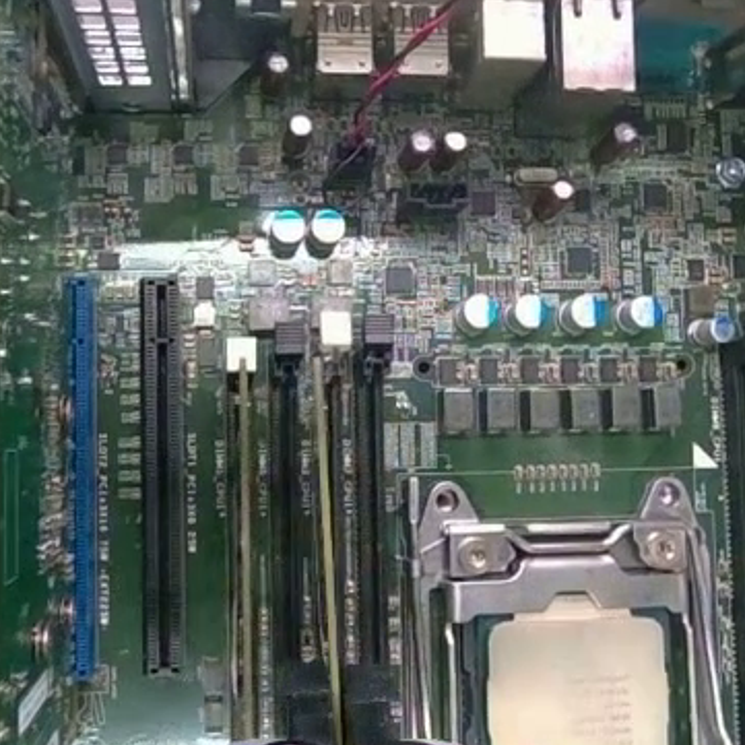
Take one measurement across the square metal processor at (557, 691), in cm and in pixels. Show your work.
Physical size ~ 4.4 cm
Endpoints: (485, 693), (669, 690)
Size in pixels = sqrt((669 - 485)**2 + (693 - 690)**2) = 184 px
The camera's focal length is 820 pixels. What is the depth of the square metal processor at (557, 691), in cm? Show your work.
Depth = focal length * physical size / size in pixels = 820 * 4.4 / 184 = 19.6 cm
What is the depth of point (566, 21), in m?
0.177
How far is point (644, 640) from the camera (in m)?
0.192
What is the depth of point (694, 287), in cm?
20.4
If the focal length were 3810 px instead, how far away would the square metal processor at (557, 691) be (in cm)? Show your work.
Depth = focal length * physical size / size in pixels = 3810 * 4.4 / 184 = 91.1 cm
